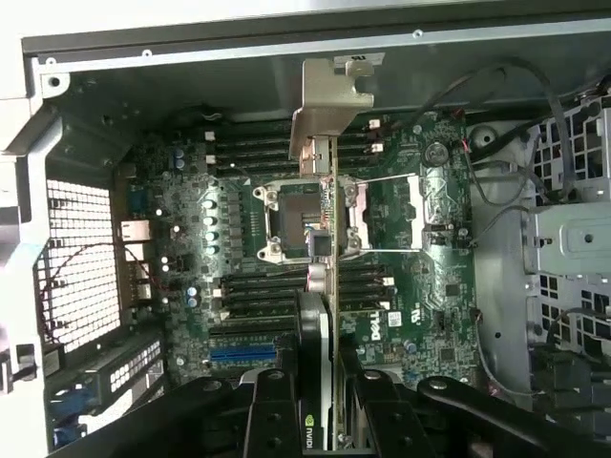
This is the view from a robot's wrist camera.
Please report the distance between the lens and the spot at [50, 88]. Give it in inches. No need to be exact. Number only. -> 8
Figure out whether the spot at [496, 415] or the spot at [506, 157] is nearer the camera. -> spot at [496, 415]
Calculate the distance from the spot at [496, 415] to the spot at [94, 76]. Give it in inches. No need to be exact. Number only. -> 9
What depth does the camera see the spot at [136, 288] at (inches)? No need to be exact. Number only. -> 13
What's the range from the camera to the spot at [94, 76] (inches)? No need to be exact. Number only. -> 8
What's the straight distance from the spot at [506, 157] over to the spot at [348, 312] (inches)? No need to be exact. Number only. -> 8
